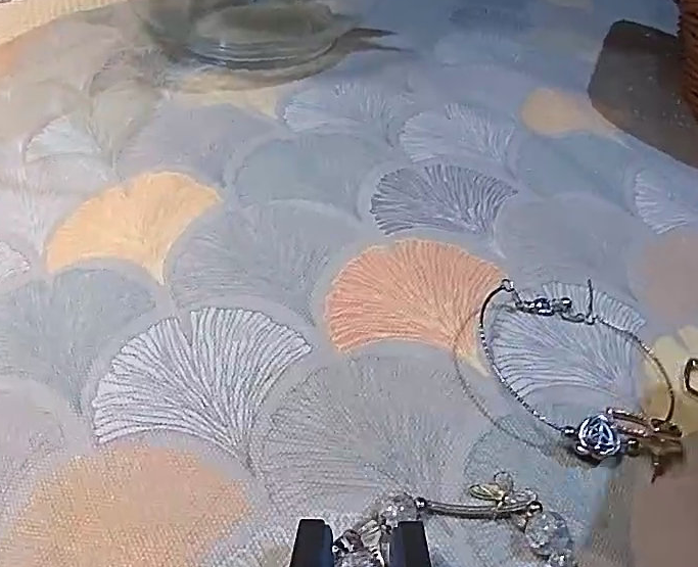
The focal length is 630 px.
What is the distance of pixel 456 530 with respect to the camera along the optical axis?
0.433 feet

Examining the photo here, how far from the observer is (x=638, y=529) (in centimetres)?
13.3

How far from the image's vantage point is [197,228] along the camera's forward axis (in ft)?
0.646

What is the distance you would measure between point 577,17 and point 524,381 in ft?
1.013

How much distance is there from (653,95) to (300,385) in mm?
265

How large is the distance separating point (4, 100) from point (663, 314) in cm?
28.6

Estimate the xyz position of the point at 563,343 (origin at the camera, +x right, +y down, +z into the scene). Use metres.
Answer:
(0.062, 0.016, 0.174)

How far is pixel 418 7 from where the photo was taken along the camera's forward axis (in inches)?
13.53

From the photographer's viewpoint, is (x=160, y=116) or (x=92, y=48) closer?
(x=160, y=116)

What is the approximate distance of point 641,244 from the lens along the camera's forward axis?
21.0 cm

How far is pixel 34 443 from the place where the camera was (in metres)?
0.139

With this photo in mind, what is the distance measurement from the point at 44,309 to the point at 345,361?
0.090m

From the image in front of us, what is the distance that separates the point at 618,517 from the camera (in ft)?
0.444

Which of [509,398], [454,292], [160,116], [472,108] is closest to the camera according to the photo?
[509,398]

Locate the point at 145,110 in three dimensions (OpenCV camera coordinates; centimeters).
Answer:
(-8.4, -7.3, 24.6)

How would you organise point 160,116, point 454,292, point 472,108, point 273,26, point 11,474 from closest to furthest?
point 11,474 < point 454,292 < point 160,116 < point 472,108 < point 273,26

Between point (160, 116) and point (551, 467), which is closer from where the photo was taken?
point (551, 467)

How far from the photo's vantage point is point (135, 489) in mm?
133

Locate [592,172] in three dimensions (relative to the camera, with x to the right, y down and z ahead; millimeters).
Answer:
(98, -47, 241)

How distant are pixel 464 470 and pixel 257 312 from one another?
7.1 centimetres

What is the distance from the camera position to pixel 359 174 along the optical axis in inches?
8.79

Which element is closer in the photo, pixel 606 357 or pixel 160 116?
pixel 606 357

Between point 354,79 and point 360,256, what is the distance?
0.391 feet
